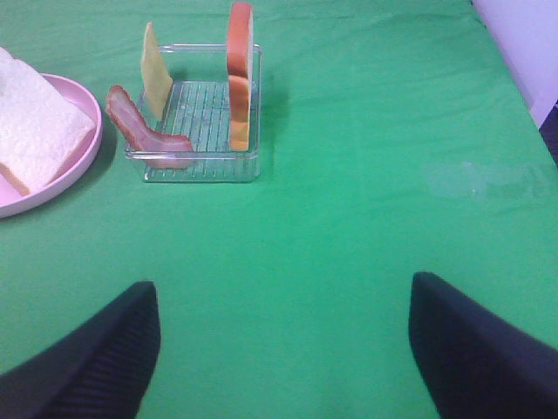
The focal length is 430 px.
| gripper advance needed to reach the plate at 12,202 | 28.2 centimeters |
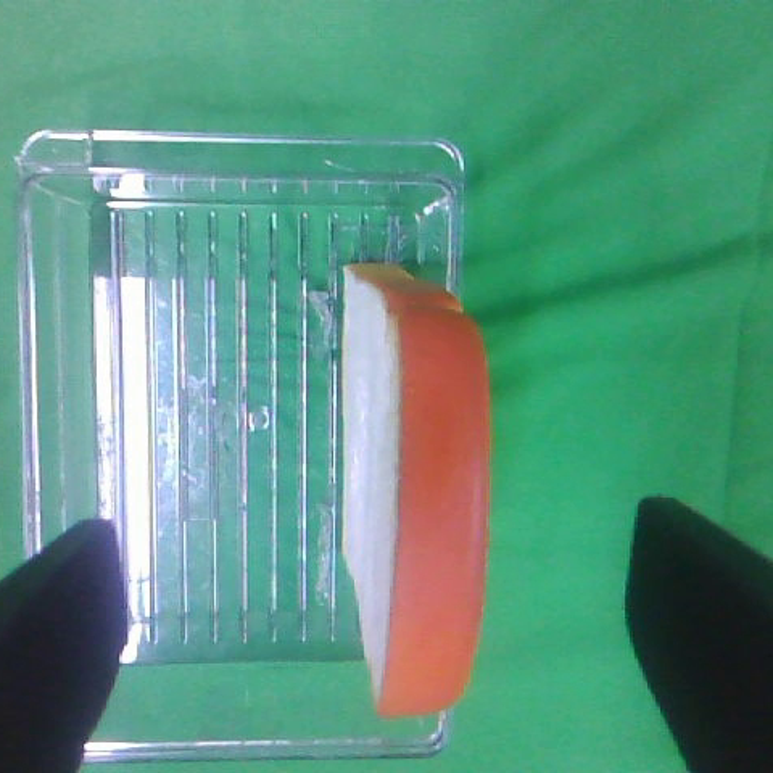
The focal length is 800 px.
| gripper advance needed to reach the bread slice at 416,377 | 4.9 centimeters |
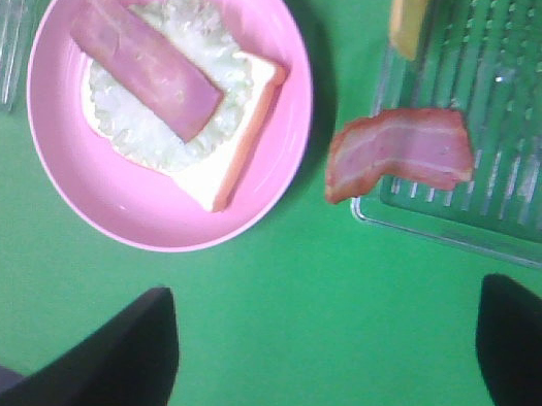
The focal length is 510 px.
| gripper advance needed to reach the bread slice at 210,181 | 21.5 centimeters |
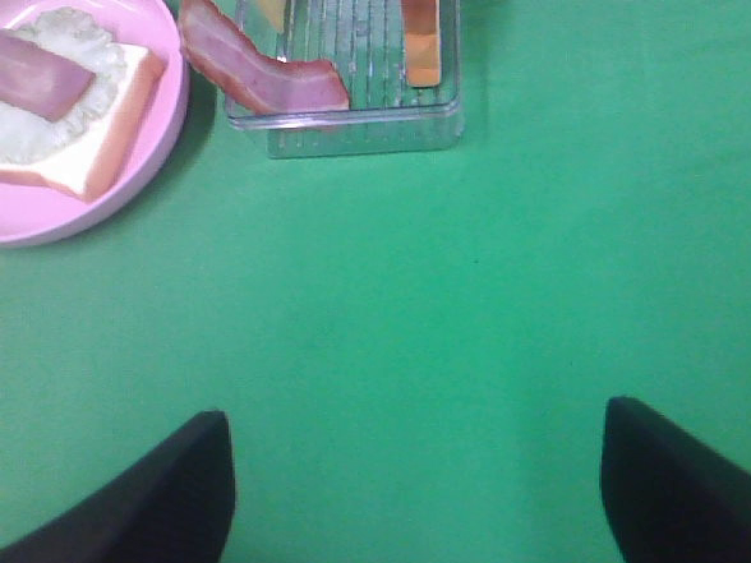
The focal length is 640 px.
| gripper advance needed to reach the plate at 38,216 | 29.2 centimeters |
